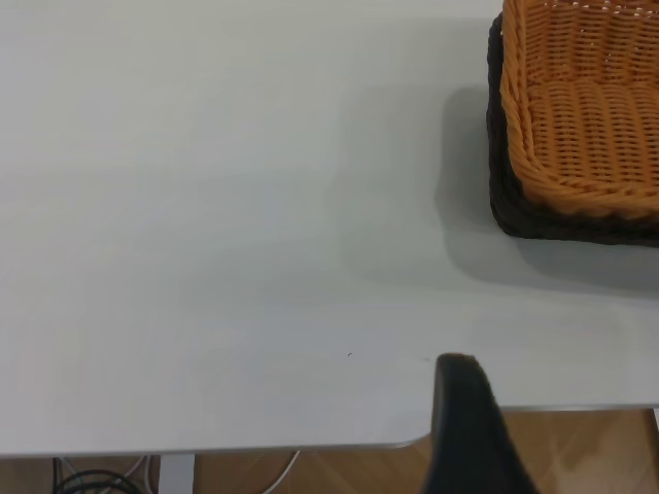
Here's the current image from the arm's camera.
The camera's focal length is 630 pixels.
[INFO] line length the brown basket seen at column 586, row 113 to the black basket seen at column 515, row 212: 153 millimeters
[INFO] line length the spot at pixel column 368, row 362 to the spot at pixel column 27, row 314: 257 millimeters
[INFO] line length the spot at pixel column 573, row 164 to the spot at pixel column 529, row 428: 907 millimeters
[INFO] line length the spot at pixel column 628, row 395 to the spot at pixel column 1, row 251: 493 millimeters
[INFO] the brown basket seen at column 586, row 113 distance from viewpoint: 572 millimeters
